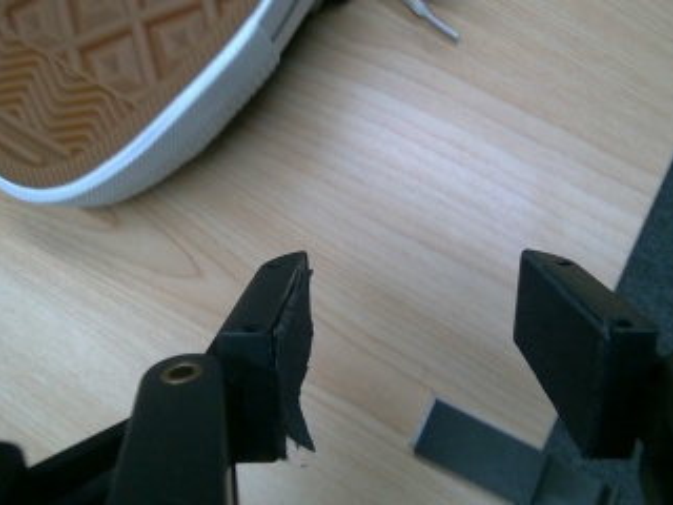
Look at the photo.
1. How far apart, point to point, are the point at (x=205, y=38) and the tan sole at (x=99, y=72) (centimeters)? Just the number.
3.6
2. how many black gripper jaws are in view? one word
Two
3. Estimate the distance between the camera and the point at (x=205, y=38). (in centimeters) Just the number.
14.5
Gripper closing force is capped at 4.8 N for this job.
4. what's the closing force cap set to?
The closing force is capped at 4.8 N.
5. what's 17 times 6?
It's 102
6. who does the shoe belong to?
Can't tell who owns the shoe from a photo.
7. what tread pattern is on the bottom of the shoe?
diamonds and zigzag ridges
